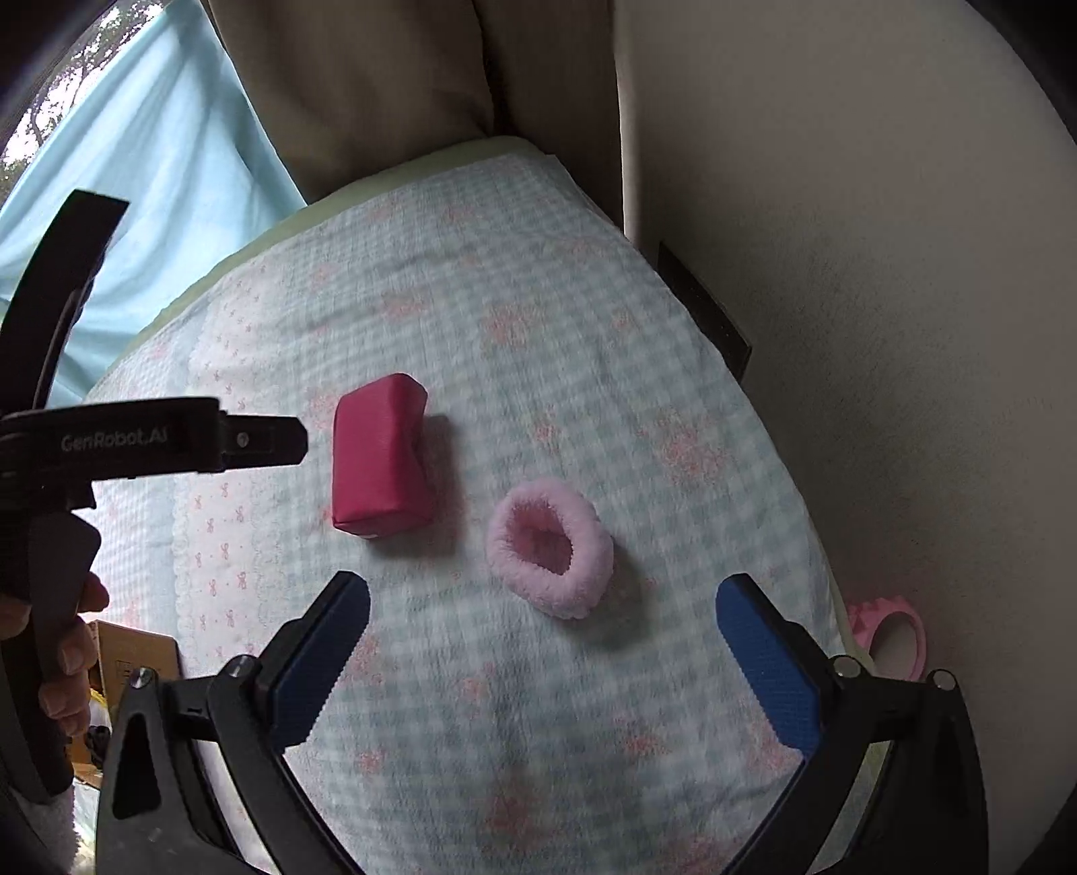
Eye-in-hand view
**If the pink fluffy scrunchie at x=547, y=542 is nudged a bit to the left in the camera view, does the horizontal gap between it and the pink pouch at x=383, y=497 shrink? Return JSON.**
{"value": "yes"}

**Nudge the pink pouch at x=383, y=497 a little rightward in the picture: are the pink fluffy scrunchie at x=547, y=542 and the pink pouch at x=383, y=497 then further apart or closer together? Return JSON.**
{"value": "closer together"}

